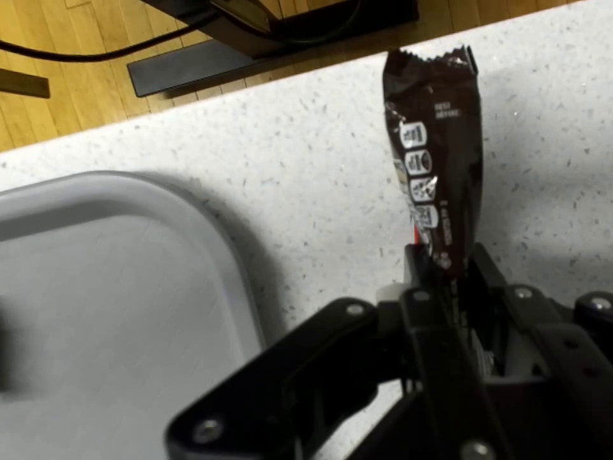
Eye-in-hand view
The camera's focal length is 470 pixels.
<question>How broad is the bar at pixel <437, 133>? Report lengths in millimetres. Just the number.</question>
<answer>26</answer>
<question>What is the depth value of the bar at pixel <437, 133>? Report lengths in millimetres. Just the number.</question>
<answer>133</answer>
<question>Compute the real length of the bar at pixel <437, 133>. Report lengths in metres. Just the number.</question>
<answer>0.063</answer>
